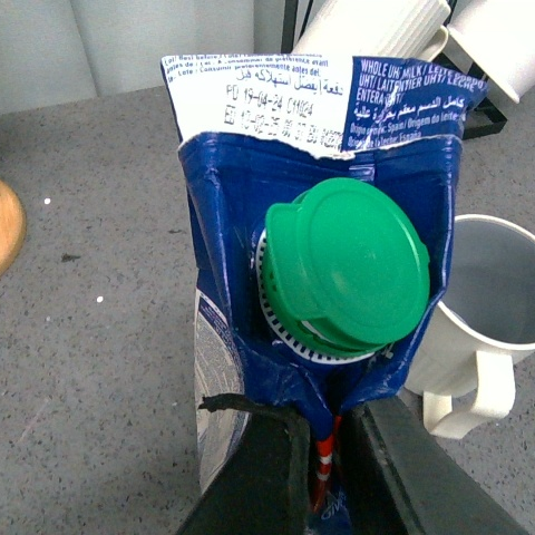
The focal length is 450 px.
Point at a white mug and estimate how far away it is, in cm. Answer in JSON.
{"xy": [507, 305], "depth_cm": 27.2}
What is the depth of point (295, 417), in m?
0.074
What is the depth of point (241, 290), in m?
0.078
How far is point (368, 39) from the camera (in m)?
0.297
